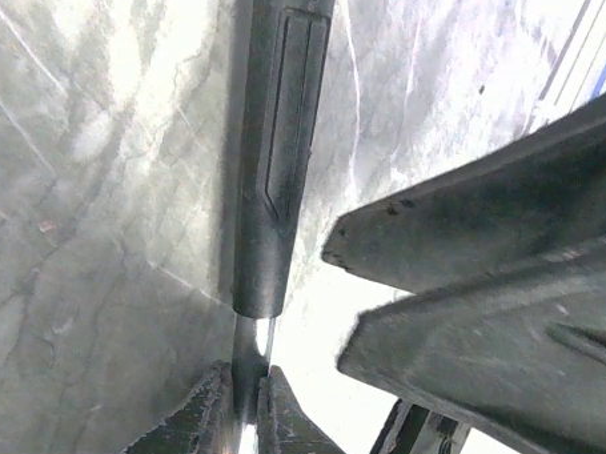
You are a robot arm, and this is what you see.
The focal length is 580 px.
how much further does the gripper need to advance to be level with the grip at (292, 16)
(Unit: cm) 4.3
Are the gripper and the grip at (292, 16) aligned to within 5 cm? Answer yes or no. No
